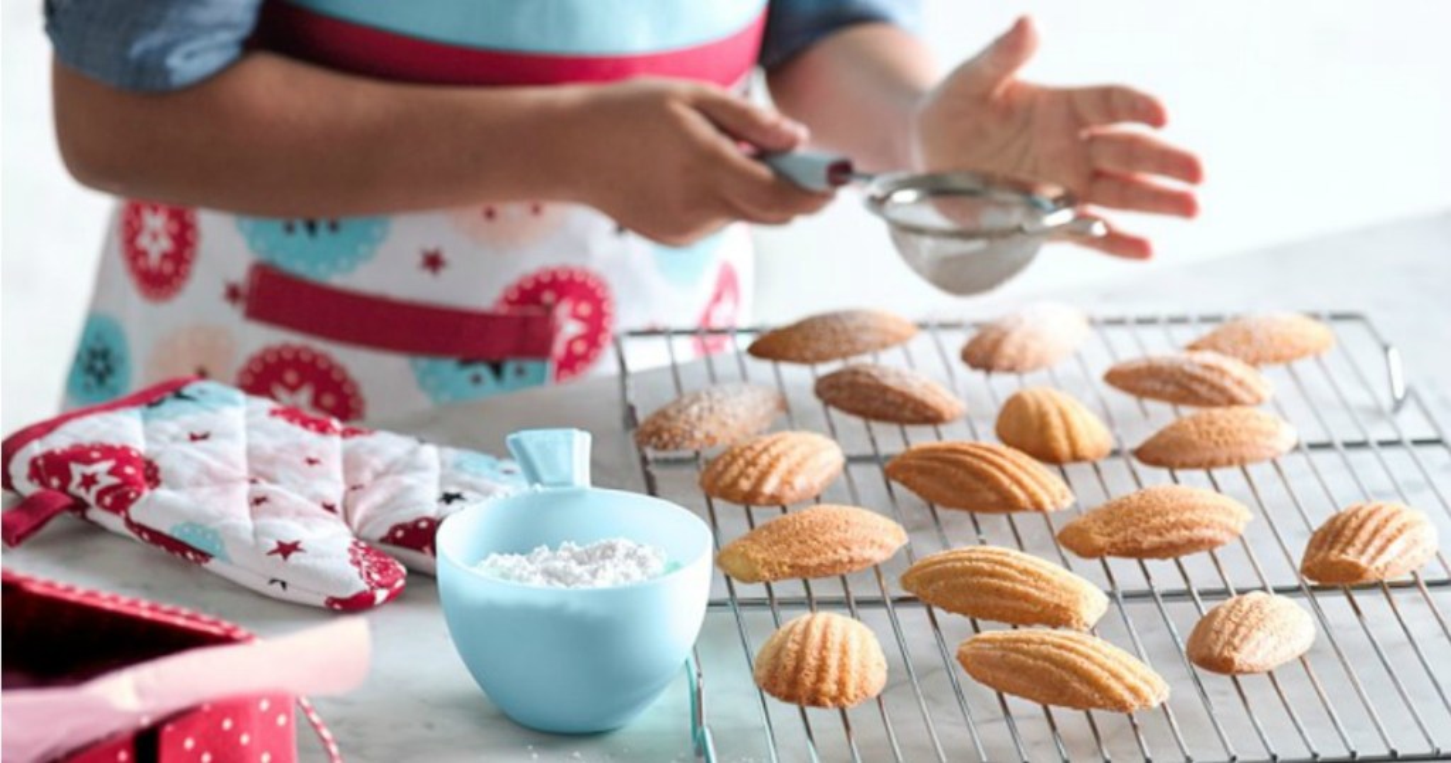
For this image, determine the depth of the shell-shaped cookie seen at x=1063, y=670. A rough figure will do.
It's about 1.0 metres away.
Find the distance between the fine mesh sieve seen at x=952, y=219 and the shell-shaped cookie seen at x=1063, y=670. A rough figure will do.
roughly 0.3 metres
How far off is the fine mesh sieve from whoever took this picture? A rough figure will do.
The camera is 1.3 metres from the fine mesh sieve.
From this vantage point, how far off is the spot at pixel x=447, y=324? A rough figure will do.
Close to 1.4 metres.
What's the distance to the madeleine cookie seen at x=1005, y=587 from the camera position? A rough figure will do.
Depth: 1.1 metres.
